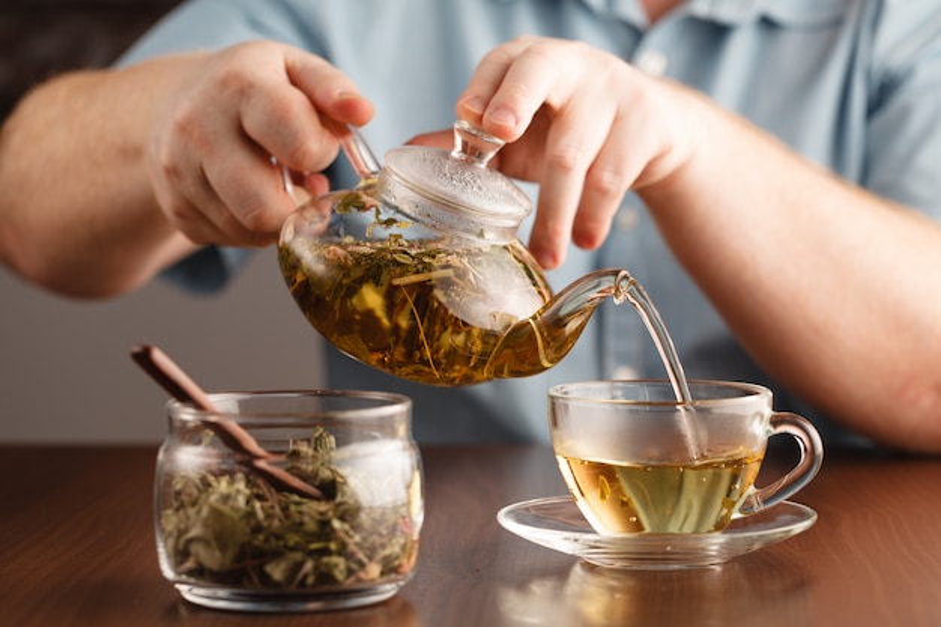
Q1. Give me the depth of the glass teapot at pixel (432,268).
A1. 86.1 cm, roughly.

Q2. What's the z-distance of the glass jar at pixel (278,517) from the camera?
A2. The depth is 76.2 cm.

Q3. Report the depth value at the glass saucer at pixel (650,548).
A3. 83.4 cm from the camera.

Q4. Which is nearer to the camera, would you say: the copper spoon at pixel (217,426) or point (623,115)?
A4. The copper spoon at pixel (217,426) is closer.

